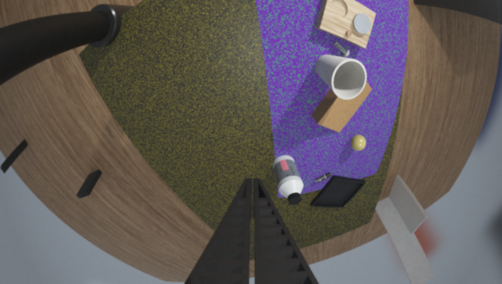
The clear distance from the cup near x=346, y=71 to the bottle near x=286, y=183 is 0.201 m.
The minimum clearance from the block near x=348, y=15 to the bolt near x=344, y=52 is 0.011 m.
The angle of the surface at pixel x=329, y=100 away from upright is 0°.
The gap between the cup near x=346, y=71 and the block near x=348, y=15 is 0.041 m.
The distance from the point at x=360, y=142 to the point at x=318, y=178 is 0.167 m.
